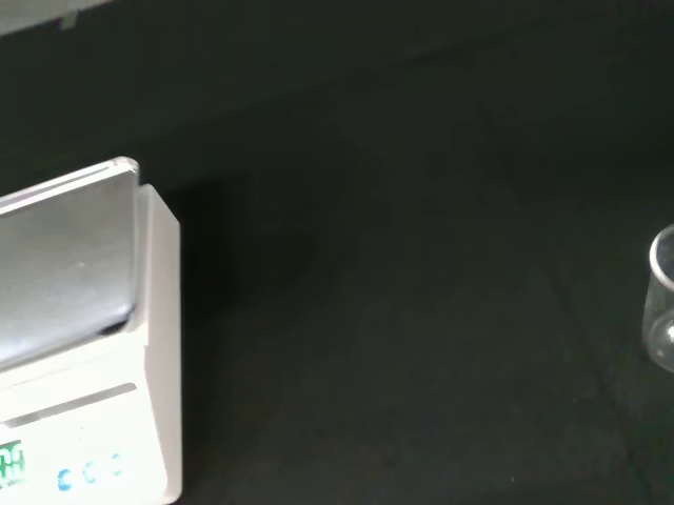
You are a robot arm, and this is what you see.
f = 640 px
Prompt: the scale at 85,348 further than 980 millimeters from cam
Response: no

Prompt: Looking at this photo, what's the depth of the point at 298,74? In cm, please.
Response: about 63.8 centimeters

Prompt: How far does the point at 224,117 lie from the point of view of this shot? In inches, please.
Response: about 24.5 inches

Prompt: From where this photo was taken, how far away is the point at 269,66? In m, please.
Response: about 0.658 meters

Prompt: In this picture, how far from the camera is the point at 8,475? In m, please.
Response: about 0.381 meters

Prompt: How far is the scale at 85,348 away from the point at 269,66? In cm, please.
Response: about 37.3 centimeters

